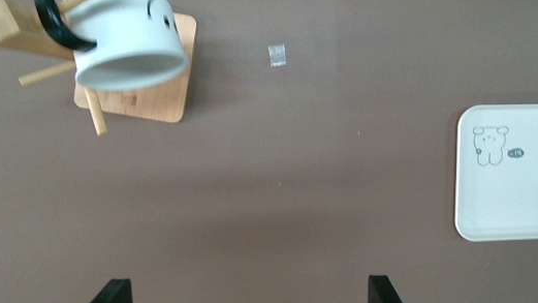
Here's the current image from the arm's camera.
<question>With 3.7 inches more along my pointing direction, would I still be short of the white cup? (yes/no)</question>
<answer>yes</answer>
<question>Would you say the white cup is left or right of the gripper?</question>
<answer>left</answer>
